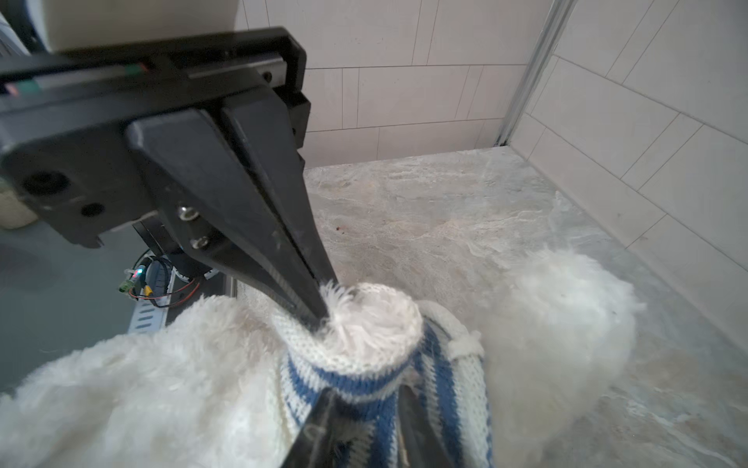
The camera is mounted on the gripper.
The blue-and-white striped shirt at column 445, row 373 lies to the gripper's right.
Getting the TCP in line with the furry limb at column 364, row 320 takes 0.003 meters right and 0.029 meters up.
